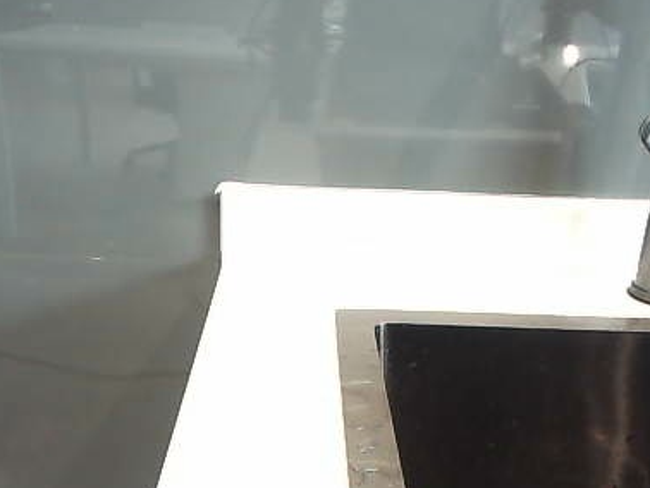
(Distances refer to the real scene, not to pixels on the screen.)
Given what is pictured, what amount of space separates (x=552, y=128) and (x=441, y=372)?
234 millimetres

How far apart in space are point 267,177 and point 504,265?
7.96 inches

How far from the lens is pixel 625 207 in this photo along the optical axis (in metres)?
0.619

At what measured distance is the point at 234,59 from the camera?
585 millimetres

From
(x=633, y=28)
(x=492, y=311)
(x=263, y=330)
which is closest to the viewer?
(x=263, y=330)

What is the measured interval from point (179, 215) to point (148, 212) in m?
0.024

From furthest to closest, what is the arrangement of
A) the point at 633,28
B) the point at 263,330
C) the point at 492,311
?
the point at 633,28, the point at 492,311, the point at 263,330

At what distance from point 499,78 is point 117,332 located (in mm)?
364

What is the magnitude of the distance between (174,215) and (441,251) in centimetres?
21.3

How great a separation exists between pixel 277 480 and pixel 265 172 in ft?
1.068

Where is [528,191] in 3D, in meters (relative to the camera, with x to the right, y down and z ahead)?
(0.164, -0.042, 0.630)

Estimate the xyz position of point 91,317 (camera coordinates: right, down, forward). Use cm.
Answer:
(-18.9, 6.0, 63.5)

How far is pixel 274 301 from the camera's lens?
0.528 metres

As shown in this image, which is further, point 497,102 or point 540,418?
point 497,102

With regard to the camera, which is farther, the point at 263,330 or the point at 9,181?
the point at 9,181

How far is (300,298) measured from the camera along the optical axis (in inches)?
21.19

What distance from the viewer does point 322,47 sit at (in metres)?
0.587

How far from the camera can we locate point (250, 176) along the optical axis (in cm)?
61.3

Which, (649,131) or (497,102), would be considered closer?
(649,131)

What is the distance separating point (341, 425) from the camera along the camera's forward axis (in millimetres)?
373

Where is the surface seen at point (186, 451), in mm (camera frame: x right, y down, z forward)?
(-62, 94, 348)

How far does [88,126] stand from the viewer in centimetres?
59.2

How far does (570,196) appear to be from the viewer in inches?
24.89
